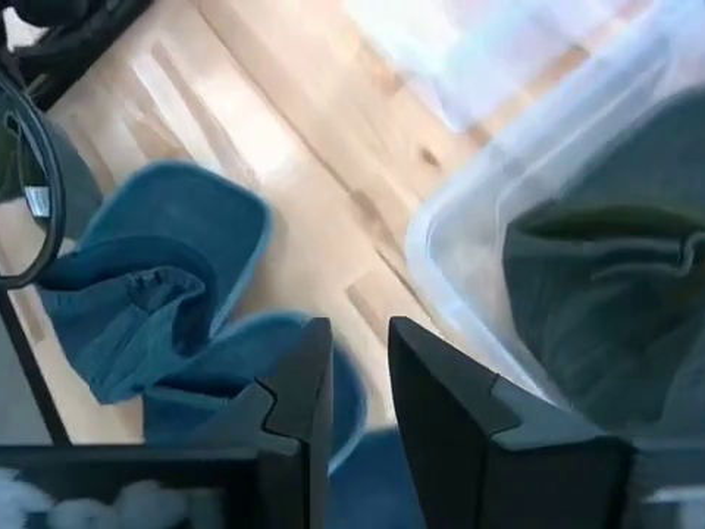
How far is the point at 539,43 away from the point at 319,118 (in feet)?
0.641

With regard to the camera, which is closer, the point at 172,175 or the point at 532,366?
the point at 532,366

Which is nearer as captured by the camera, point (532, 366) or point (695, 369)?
point (695, 369)

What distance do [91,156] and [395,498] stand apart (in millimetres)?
473

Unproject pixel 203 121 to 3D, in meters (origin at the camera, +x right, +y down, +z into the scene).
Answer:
(-0.154, -0.148, 0.485)

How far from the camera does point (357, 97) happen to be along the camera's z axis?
438mm

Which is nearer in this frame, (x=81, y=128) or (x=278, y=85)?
(x=278, y=85)

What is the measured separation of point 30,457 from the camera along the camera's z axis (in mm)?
34

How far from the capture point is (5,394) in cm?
151.2

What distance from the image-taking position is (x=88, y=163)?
522mm

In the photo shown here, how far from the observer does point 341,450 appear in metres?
0.331

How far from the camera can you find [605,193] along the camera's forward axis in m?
0.311

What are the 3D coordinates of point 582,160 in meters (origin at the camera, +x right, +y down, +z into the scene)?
(0.146, -0.066, 0.313)

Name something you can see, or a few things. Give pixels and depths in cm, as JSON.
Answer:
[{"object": "grey-green hat", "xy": [619, 294], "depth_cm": 32.6}]

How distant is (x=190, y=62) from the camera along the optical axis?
1.654 feet

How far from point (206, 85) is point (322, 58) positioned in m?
0.129

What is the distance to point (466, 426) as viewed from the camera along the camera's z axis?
0.066m

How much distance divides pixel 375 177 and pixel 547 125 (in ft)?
0.634
